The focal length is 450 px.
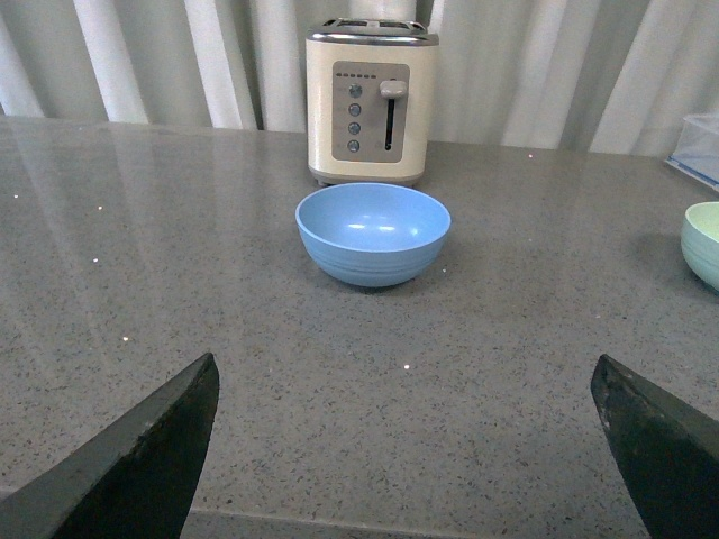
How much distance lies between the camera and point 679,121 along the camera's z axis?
737 millimetres

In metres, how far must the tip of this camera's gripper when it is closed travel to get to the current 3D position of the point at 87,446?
0.061

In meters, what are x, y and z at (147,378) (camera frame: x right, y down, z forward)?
(-0.140, 0.068, 0.295)

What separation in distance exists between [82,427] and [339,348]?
16.7 centimetres

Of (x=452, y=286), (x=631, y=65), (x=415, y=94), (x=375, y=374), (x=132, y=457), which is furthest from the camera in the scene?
(x=631, y=65)

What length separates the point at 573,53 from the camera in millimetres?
684

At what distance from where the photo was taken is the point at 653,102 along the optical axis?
72.9 cm

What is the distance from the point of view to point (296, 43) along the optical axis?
718mm

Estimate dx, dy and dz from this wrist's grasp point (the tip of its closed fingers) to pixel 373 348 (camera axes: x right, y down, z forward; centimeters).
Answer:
(0.2, 3.2, 22.8)

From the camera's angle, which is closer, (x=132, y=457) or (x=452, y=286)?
(x=132, y=457)

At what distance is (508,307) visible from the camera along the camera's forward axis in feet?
1.255

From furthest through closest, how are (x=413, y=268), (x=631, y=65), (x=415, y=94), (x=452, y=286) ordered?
(x=631, y=65)
(x=415, y=94)
(x=452, y=286)
(x=413, y=268)

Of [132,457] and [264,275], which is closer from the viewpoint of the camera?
[132,457]

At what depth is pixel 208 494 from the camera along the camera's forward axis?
0.226 meters

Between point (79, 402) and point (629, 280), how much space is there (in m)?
0.462

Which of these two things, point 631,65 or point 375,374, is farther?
point 631,65

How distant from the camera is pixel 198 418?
0.290 feet

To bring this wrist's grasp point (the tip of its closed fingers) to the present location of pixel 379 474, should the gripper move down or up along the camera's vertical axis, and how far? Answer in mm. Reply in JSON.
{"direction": "down", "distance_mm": 85}

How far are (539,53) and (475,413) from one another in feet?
2.052

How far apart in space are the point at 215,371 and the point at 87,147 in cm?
75.6

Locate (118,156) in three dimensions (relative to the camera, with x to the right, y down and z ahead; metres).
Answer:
(-0.361, -0.179, 0.668)

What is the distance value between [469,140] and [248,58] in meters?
0.407

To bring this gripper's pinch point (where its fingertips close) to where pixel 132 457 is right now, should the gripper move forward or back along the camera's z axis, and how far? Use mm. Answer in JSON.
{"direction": "back", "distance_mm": 34}

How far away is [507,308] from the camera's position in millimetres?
381

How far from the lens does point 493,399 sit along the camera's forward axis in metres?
0.289

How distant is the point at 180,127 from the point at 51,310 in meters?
0.547

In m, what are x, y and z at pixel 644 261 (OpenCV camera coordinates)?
(0.293, -0.015, 0.457)
